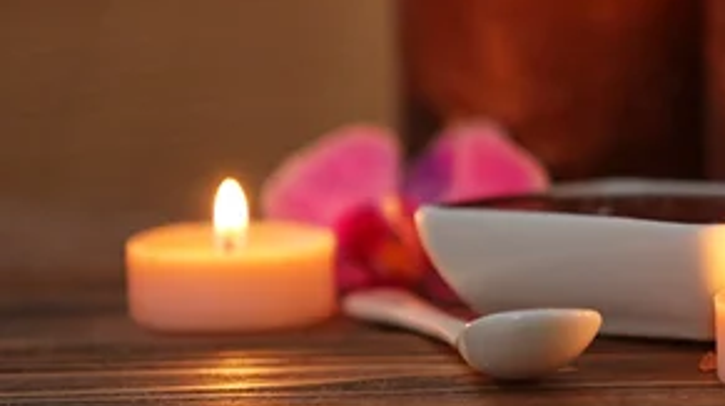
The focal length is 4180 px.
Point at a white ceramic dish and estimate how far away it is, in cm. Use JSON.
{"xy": [646, 250], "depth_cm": 79.5}
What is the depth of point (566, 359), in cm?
77.1
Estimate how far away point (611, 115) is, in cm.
90.9
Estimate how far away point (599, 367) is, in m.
0.788
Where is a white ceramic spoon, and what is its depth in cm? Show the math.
Location: (487, 332)
Opposite edges: (342, 307), (584, 349)
Span in the image = √((584 − 342)² + (349 − 307)²) = 246 px
Actual span ≈ 4.5 cm
Depth = focal length × actual span ÷ span in the image = 4180 × 4.5 ÷ 246 = 76.5 cm
